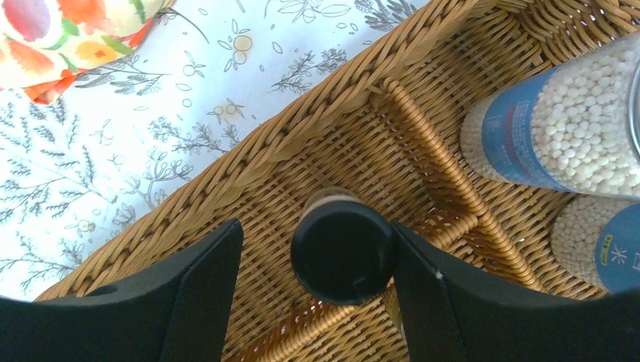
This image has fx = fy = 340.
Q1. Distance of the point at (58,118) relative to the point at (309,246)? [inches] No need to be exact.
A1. Roughly 9 in.

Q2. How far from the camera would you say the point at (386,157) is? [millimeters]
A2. The depth is 231 mm.

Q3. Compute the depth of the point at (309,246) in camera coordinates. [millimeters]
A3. 123 mm or so.

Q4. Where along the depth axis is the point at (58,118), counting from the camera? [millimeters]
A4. I'd estimate 237 mm.

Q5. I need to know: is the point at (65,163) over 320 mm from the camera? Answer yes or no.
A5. no

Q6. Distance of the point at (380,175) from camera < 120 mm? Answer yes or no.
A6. no

